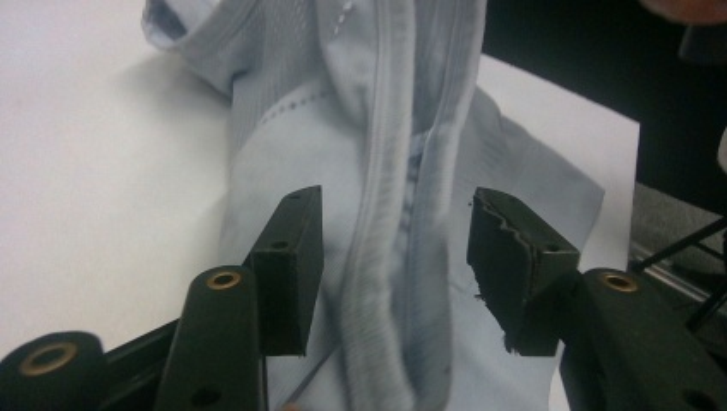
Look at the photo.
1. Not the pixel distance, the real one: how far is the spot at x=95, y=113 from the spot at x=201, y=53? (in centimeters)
around 7.7cm
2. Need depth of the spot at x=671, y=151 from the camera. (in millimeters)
around 1003mm
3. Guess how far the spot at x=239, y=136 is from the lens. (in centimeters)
around 21.9cm
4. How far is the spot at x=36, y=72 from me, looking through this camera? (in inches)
around 9.4in
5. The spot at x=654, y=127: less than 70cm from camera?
no
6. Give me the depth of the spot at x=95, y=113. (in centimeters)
around 22.3cm
